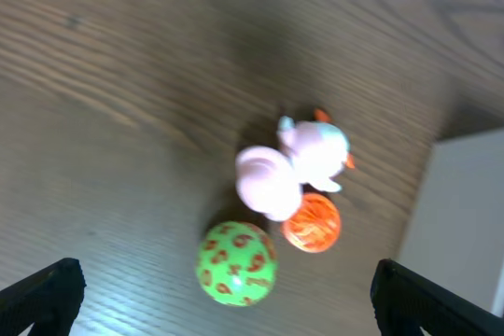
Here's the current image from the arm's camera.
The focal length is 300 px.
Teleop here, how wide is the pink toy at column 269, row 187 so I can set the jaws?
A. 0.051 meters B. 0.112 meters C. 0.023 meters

A

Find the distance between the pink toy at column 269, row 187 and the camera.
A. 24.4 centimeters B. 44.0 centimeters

A

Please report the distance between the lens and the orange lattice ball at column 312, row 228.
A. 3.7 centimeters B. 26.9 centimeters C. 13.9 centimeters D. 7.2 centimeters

B

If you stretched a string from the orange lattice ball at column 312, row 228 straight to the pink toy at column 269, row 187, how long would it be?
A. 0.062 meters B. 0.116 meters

A

